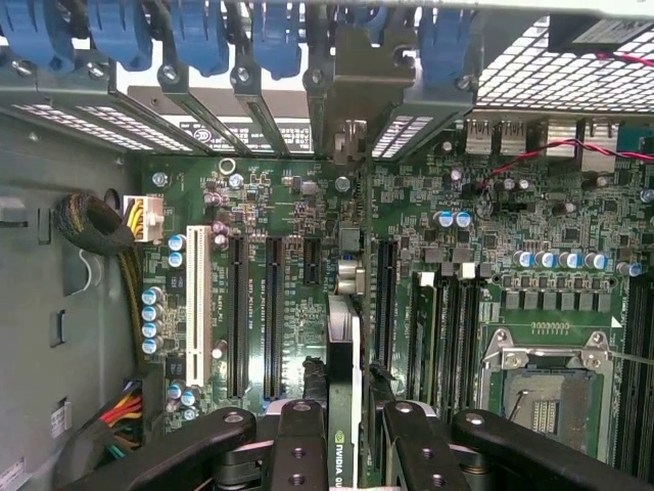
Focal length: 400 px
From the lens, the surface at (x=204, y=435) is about 9.2 cm away.
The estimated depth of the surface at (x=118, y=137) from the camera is 17.5 cm.
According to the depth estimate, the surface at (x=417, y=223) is 22.3 cm from the camera.
